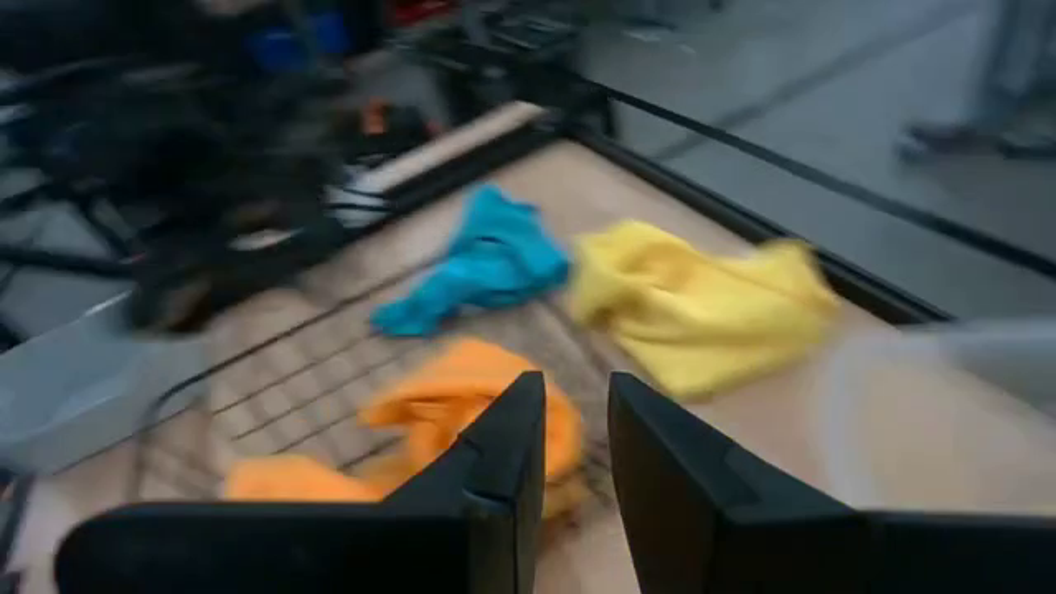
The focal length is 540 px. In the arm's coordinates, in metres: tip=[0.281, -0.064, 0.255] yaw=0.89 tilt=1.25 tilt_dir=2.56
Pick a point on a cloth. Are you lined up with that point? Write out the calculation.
Cloth: at (716, 319)
Going straight down, the gripper lands: below the picture
Error right in the picture ~ 0.067 m
Error up in the picture ~ 0.227 m
Picture right, in the arm's axes = (cos(yaw), sin(yaw)) = (cos(0.89), sin(0.89)) = (0.629, 0.777)
Picture up, in the arm's axes = (-sin(yaw), cos(yaw)) = (-0.777, 0.629)
Move = error right * picture right + error up * picture up = 0.067 * (0.629, 0.777) + 0.227 * (-0.777, 0.629) = (-0.134, 0.195) m
Target = tip + move = (0.281, -0.064) + (-0.134, 0.195) = (0.147, 0.131) m
Length of the move = sqrt((-0.134)**2 + 0.195**2) = 0.237 m
Lined up (within 0.02 m)? 0.237 >= 0.02, so no
